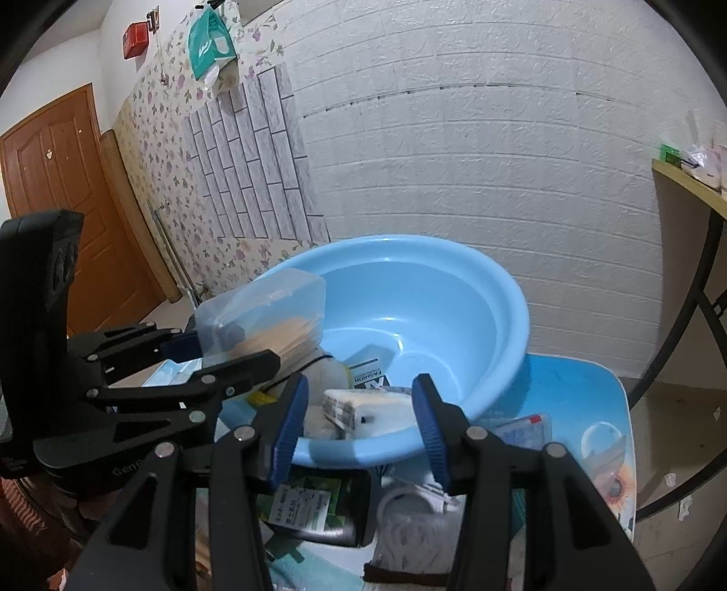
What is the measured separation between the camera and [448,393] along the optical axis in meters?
0.233

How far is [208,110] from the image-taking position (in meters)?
0.718

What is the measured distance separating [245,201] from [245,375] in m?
0.979

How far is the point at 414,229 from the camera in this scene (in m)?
0.699

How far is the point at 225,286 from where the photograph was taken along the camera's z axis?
1400mm

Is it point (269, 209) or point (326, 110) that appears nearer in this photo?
point (326, 110)

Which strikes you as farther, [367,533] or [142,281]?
[142,281]

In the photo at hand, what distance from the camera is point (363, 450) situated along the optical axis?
0.369 feet

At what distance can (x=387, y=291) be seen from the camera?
1.022 ft

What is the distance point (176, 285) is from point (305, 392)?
7.195 feet

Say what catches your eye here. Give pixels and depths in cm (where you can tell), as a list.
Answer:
- small clear packet (522, 430)
- printed card (370, 374): 27.0 cm
- tissue pack (363, 409): 13.8 cm
- basin (500, 282): 20.2 cm

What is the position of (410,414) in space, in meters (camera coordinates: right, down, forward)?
(0.027, 0.058, 0.140)

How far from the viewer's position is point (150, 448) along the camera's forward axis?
6.8 centimetres

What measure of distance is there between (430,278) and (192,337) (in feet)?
0.739

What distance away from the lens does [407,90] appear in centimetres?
47.4

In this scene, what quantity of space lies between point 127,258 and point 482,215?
7.402 ft

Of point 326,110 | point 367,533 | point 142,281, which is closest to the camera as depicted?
point 367,533

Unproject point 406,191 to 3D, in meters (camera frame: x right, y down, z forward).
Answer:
(0.115, -0.284, 0.641)
